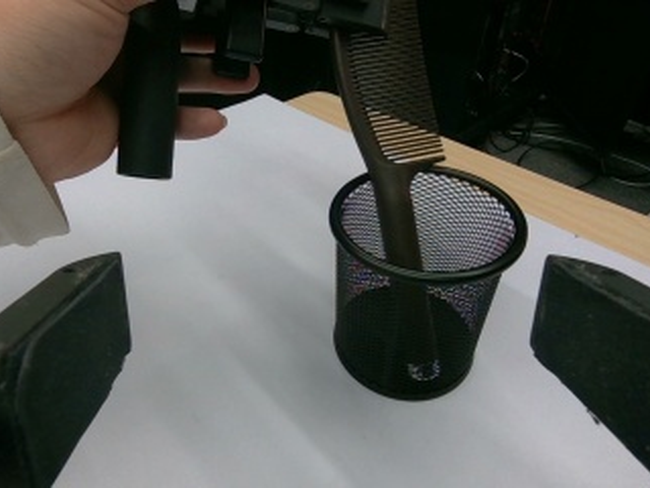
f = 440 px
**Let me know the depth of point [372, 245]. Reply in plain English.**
The camera is 24.5 centimetres from point [372, 245].

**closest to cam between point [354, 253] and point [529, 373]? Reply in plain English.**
Going with point [354, 253].

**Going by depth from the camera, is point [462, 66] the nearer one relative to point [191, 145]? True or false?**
False.

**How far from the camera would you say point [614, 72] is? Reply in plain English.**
Somewhere near 144.0 centimetres.

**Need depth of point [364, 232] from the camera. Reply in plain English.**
Looks like 24.3 centimetres.

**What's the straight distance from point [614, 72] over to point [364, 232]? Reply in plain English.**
Estimated: 157.4 centimetres.

